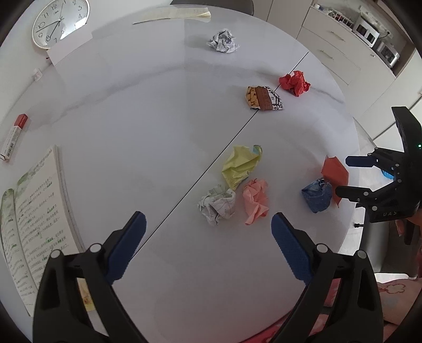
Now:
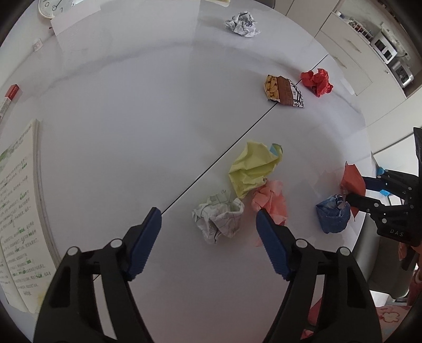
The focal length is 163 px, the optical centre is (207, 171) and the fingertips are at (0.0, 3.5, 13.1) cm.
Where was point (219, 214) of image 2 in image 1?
[215, 200]
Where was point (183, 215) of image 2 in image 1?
[190, 208]
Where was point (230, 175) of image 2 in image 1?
[223, 172]
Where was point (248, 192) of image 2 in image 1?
[238, 184]
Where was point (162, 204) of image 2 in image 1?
[172, 202]
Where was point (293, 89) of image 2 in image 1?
[271, 95]
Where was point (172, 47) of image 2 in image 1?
[165, 72]
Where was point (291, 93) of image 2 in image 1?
[269, 99]
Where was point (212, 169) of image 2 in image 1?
[208, 171]
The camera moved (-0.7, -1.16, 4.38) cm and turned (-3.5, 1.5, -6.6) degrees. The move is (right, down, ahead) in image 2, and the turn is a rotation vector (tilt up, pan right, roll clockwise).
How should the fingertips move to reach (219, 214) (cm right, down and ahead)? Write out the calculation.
Same point in image 1: (215, 200)
Lens distortion: small
Without the rotation = (215, 200) rotated by (3.5, -1.5, 6.6) degrees = (208, 190)
Parallax in y = 190 − 214 = -24 px
Pixels from centre = 190 − 171 = 19 px
Depth = (focal length × move down − pixels from centre × move ahead) ÷ parallax = (163 × (-1.16) − 19 × 4.38) ÷ (-24) = (-189.08 − 83.22) ÷ (-24) = -272.3 ÷ (-24) = 11.3 cm
Right of the camera = (x − centre x) × depth ÷ focal length = (219 − 207) × 11.3 ÷ 163 = 0.8 cm
Down from the camera = (y − centre y) × depth ÷ focal length = (214 − 171) × 11.3 ÷ 163 = 3.0 cm
From the fingertips = (right, down, depth) − fingertips = (0.8, 3.0, 11.3) − (0.0, 3.5, 13.1) = (0.8, -0.5, -1.8) cm
Would the fingertips close on that exact spot? yes
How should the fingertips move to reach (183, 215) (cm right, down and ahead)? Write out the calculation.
Same point in image 1: (190, 208)
Lens distortion: small
Without the rotation = (190, 208) rotated by (3.5, -1.5, 6.6) degrees = (182, 195)
Parallax in y = 195 − 215 = -20 px
Pixels from centre = 195 − 171 = 24 px
Depth = (focal length × move down − pixels from centre × move ahead) ÷ parallax = (163 × (-1.16) − 24 × 4.38) ÷ (-20) = (-189.08 − 105.12) ÷ (-20) = -294.2 ÷ (-20) = 14.7 cm
Right of the camera ≈ -2.3 cm
Down from the camera ≈ 4.1 cm
From the fingertips = (right, down, depth) − fingertips = (-2.3, 4.1, 14.7) − (0.0, 3.5, 13.1) = (-2.3, 0.6, 1.6) cm
Would the fingertips close on that exact spot? maybe
